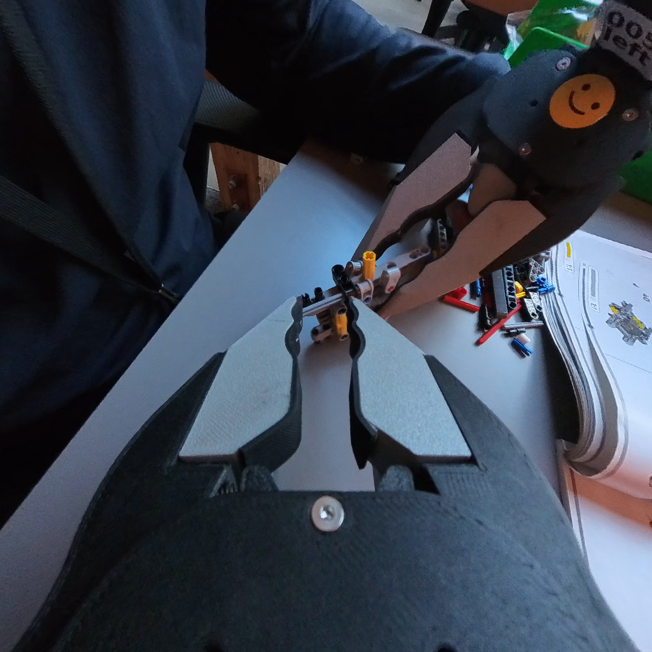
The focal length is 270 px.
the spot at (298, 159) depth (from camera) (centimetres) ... 29.2
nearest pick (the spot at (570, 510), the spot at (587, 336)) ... spot at (570, 510)
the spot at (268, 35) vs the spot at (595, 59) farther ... spot at (268, 35)
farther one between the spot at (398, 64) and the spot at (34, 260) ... spot at (398, 64)
